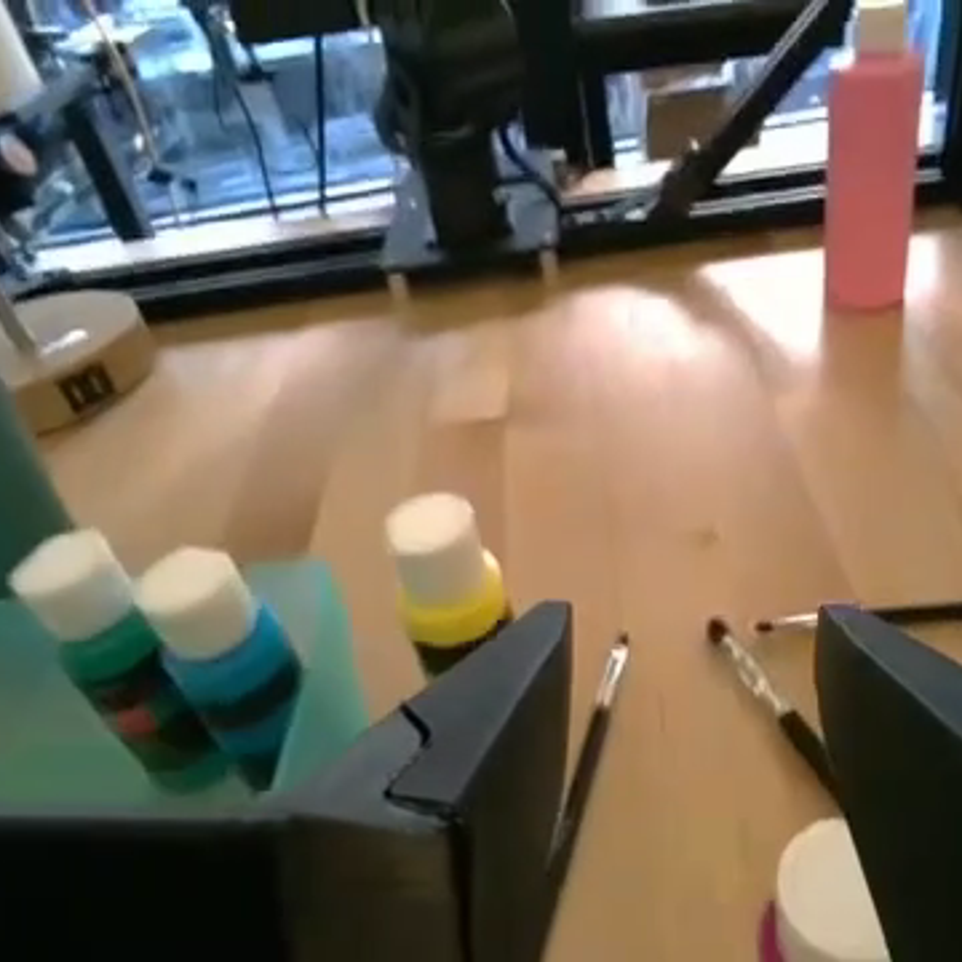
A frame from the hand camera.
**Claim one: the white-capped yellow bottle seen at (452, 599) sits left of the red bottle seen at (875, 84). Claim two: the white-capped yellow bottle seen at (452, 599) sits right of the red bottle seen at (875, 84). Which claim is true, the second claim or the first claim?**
The first claim

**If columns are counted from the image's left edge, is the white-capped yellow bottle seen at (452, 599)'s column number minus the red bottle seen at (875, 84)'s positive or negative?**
Negative

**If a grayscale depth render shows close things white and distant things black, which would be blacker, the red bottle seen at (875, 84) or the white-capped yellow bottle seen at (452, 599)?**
The red bottle

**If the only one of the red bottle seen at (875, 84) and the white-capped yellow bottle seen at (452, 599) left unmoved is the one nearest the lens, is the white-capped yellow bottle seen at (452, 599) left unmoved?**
Yes

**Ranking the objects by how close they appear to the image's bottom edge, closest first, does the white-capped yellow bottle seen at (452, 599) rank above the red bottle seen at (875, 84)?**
Yes

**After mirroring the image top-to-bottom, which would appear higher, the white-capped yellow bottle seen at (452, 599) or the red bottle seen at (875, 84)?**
The white-capped yellow bottle

